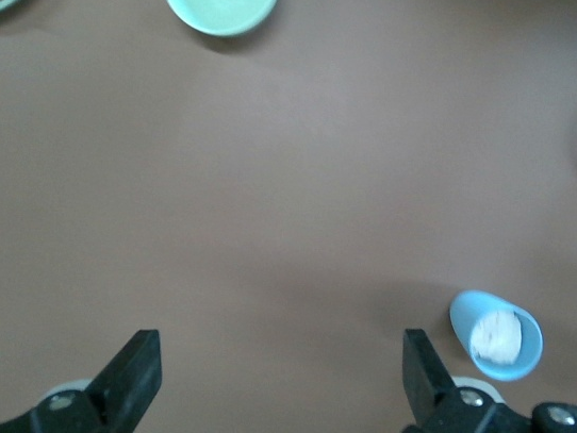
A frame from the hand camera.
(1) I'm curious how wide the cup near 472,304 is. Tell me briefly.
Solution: Edge to edge, the cup near 472,304 spans 8.2cm.
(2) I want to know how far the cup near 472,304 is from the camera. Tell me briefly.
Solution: The distance from the camera to the cup near 472,304 is 49.5cm.
